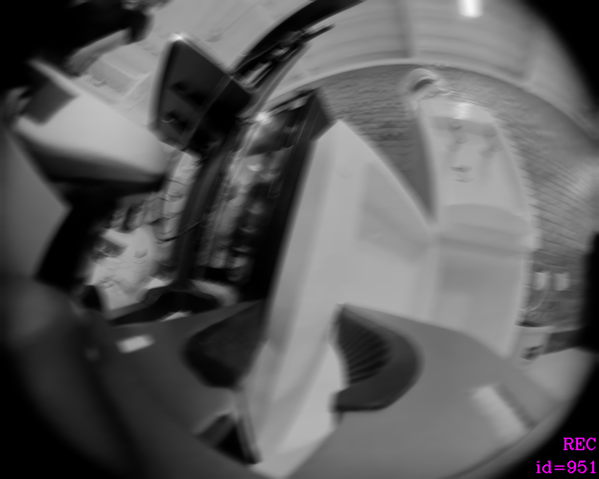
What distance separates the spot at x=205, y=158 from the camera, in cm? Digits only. 42.4
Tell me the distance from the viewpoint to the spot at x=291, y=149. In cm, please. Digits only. 41.5
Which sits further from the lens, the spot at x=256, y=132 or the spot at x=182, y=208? spot at x=256, y=132
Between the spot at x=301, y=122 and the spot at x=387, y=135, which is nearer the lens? spot at x=301, y=122
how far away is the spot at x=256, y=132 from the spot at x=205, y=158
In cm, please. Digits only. 31.2
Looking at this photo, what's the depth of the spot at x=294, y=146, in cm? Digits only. 42.2
